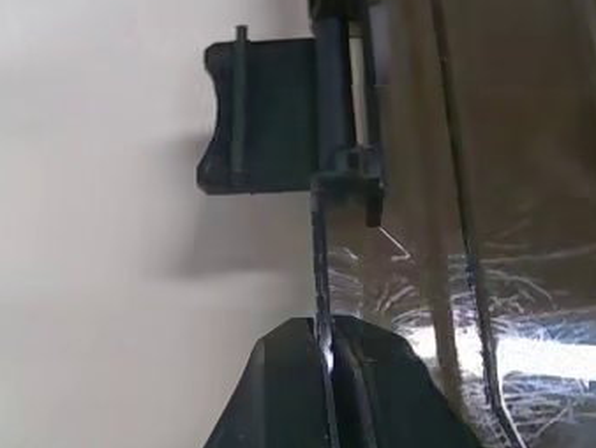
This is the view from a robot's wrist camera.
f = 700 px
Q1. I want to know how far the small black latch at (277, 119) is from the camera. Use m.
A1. Approximately 0.124 m.

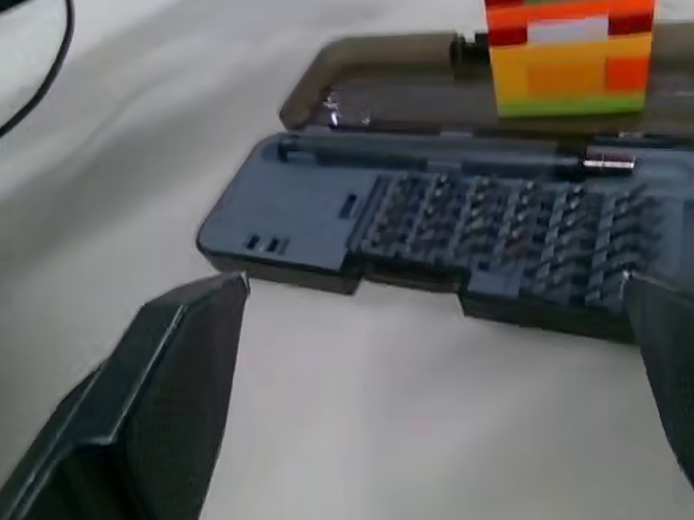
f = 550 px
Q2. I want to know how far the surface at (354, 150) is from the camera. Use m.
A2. Approximately 0.252 m.

